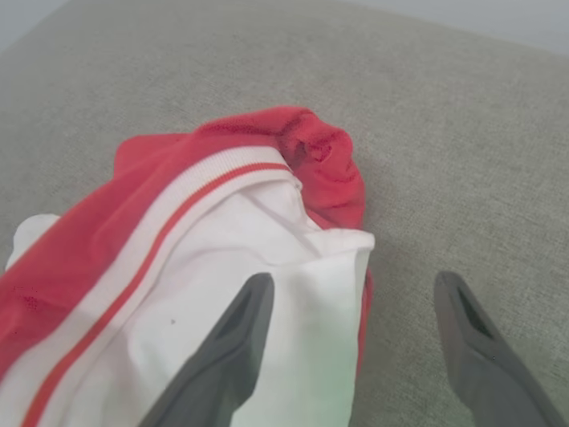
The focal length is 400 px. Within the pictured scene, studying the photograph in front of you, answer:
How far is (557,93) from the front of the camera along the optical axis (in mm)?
239

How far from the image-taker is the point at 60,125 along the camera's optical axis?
35.6 centimetres

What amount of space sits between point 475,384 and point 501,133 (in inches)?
7.81

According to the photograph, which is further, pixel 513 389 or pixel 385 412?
pixel 385 412

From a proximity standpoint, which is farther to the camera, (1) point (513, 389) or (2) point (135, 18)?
(2) point (135, 18)

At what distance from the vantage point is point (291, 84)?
0.302 metres

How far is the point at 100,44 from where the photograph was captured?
1.353 feet

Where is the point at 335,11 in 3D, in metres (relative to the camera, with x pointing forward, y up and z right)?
(0.345, 0.177, 0.045)

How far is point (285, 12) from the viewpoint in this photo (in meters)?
0.361

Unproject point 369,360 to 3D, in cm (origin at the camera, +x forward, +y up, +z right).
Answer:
(18.6, -7.0, 4.1)

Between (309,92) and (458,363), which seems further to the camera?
(309,92)

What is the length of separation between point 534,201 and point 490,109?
0.075 metres

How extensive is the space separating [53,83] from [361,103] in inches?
11.70

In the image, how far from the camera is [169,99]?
0.333m

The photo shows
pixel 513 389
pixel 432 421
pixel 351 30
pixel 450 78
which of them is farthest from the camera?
pixel 351 30

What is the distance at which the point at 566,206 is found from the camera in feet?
0.636

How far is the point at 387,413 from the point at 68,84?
0.381 meters

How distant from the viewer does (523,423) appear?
63mm

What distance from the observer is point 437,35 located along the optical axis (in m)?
0.296

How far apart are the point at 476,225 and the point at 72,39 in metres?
0.436

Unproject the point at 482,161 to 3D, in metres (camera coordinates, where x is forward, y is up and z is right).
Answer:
(0.222, 0.031, 0.117)

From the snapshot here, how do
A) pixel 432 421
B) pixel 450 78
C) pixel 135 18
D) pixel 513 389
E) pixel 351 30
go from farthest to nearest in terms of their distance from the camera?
pixel 135 18 → pixel 351 30 → pixel 450 78 → pixel 432 421 → pixel 513 389

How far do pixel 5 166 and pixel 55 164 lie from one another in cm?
5.3
